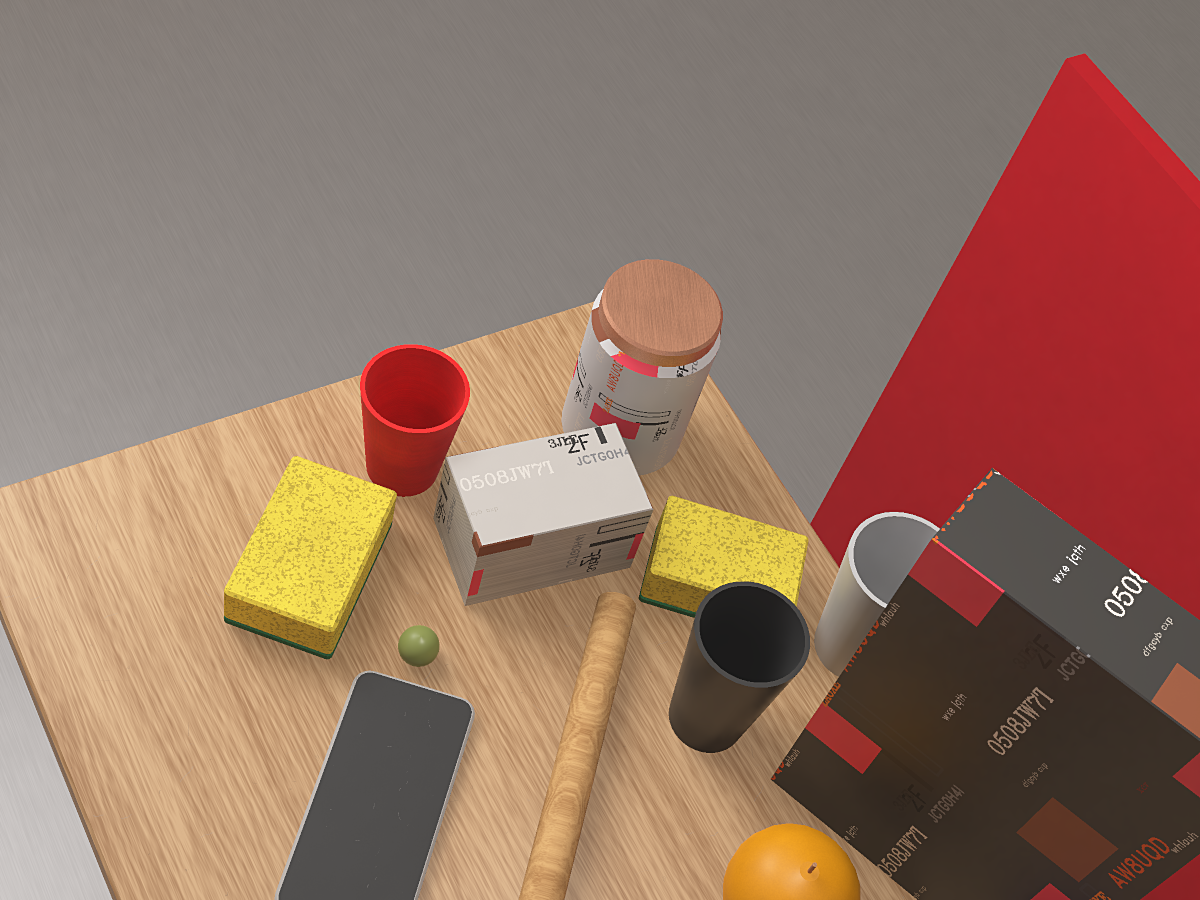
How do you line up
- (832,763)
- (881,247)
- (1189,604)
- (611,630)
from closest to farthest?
(832,763), (611,630), (1189,604), (881,247)

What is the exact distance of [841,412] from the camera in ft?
7.757

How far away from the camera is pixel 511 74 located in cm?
262.5

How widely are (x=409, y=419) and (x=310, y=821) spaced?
0.277 meters

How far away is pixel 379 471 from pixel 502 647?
0.452 ft

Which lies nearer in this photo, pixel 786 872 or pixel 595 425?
pixel 786 872

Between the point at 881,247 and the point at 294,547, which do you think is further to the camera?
the point at 881,247

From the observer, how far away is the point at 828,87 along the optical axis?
274.9cm

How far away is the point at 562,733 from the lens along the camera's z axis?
3.270 feet

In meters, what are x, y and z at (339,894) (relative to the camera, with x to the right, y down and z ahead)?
(-0.144, 0.245, 0.922)

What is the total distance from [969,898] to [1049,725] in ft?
0.605

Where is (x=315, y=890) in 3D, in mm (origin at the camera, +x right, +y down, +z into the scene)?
(-157, 243, 921)

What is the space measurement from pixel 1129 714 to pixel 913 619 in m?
0.114

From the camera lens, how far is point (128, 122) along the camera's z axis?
2.419 m

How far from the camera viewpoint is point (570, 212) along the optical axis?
2.483 m

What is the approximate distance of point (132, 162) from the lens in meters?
2.378

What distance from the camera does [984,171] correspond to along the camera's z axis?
8.875ft

